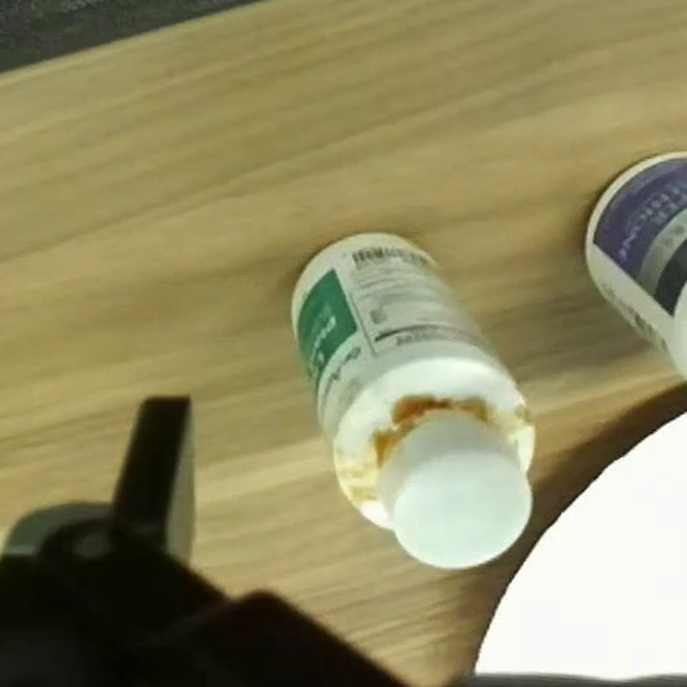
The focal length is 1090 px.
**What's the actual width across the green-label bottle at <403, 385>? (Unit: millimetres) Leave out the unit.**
39

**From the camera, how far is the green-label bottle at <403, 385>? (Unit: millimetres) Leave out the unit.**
214

